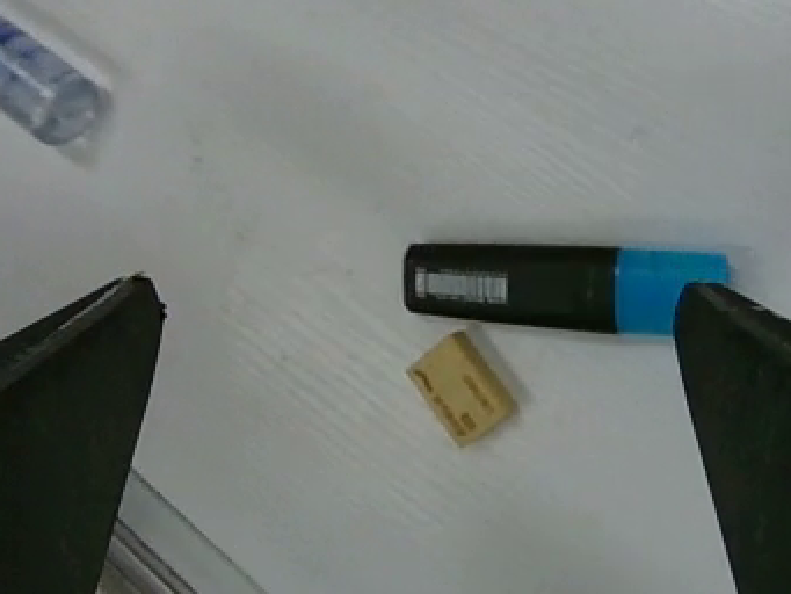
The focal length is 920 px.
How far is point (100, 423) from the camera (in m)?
0.125
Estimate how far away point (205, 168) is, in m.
0.357
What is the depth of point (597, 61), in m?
0.298
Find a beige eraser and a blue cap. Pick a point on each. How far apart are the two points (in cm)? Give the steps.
Beige eraser: at (458, 384), depth ≈ 30.0 cm
Blue cap: at (655, 279), depth ≈ 27.2 cm
Difference in the image plane ≈ 6.8 cm
Depth difference = 30.0 − 27.2 = 2.8 cm
Distance = √(difference in the image plane² + depth difference²) = √(6.8² + 2.8²) = 7.4 cm
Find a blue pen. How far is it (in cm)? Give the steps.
Pixel: (608, 291)
Edge pixels: (564, 329), (568, 248)
Size in the image = √((568 − 564)² + (329 − 248)²) = 81 px
True size ≈ 2.5 cm
Depth = focal length × true size ÷ size in the image = 920 × 2.5 ÷ 81 = 28.4 cm
